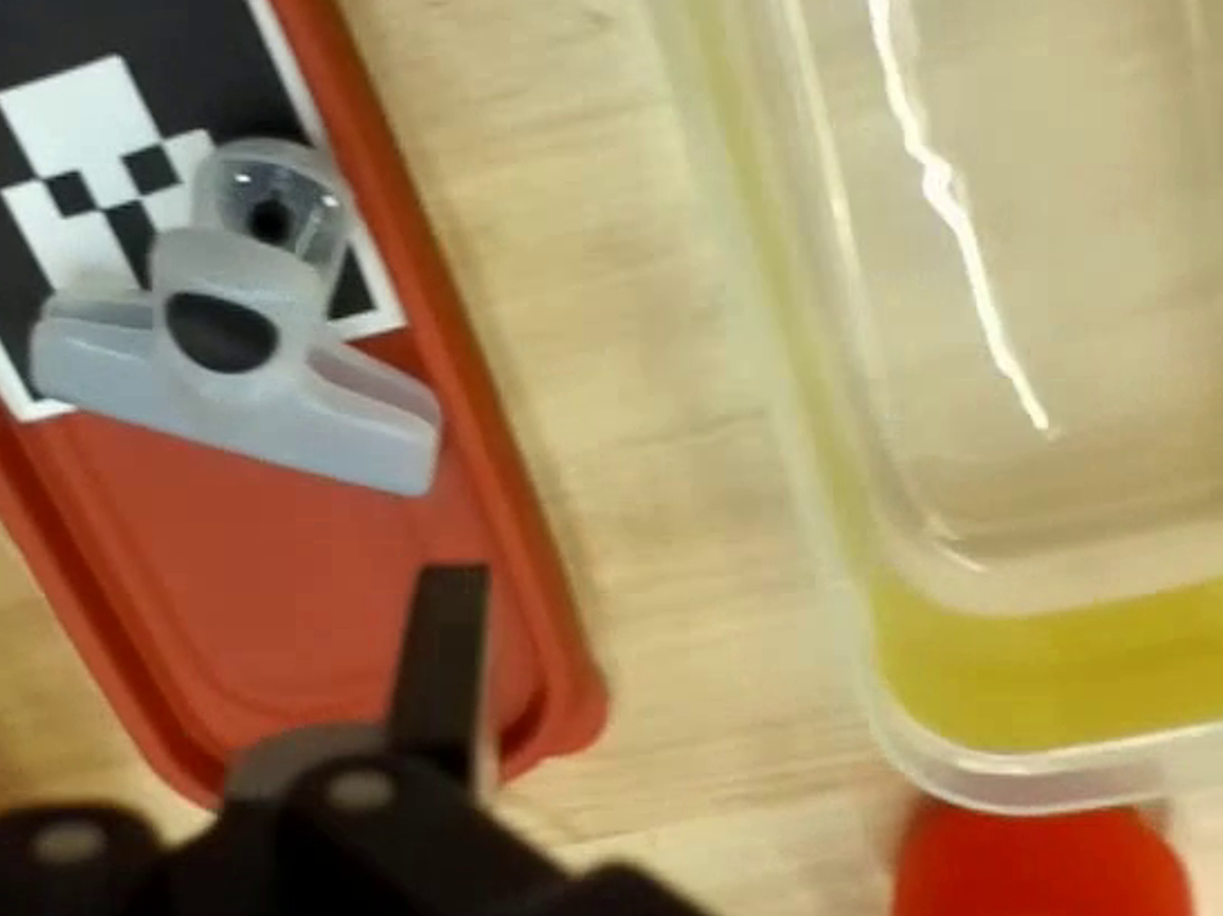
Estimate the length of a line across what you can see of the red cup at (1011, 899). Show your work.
Physical size ~ 6.8 cm
Edges: (891, 904), (1191, 894)
Apparent size = sqrt((1191 - 891)**2 + (904 - 894)**2) = 300 px
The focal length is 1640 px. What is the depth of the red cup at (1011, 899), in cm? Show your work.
Depth = focal length * physical size / apparent size = 1640 * 6.8 / 300 = 37.2 cm
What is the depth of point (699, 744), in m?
0.41
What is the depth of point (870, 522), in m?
0.36
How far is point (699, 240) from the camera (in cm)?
34.0
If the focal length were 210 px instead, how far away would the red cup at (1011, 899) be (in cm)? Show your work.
Depth = focal length * physical size / apparent size = 210 * 6.8 / 300 = 4.8 cm
